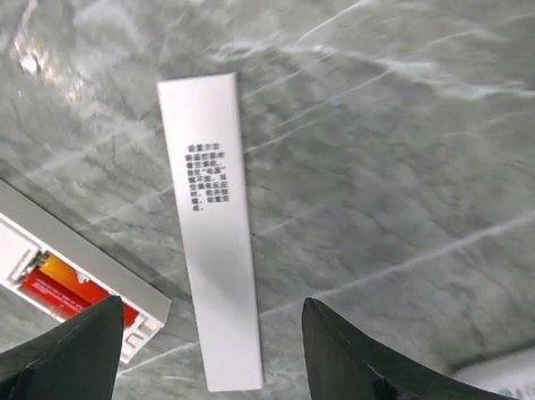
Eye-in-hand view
I'm curious how wide the back cover is. Reply in plain English.
Answer: The span of the back cover from edge to edge is 0.03 metres.
